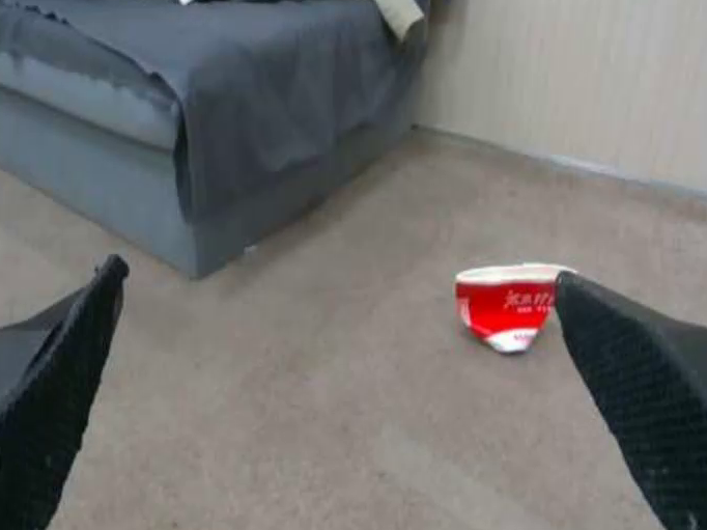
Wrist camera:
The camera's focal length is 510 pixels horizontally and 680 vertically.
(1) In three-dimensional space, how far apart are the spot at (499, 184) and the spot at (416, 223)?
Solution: 24.8 centimeters
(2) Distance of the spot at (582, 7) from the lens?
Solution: 108.6 centimeters
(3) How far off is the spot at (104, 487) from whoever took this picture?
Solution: 51.3 centimeters
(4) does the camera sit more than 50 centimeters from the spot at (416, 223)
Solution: Yes
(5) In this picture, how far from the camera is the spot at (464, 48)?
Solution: 123.1 centimeters
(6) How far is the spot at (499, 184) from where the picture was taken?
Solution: 111.7 centimeters
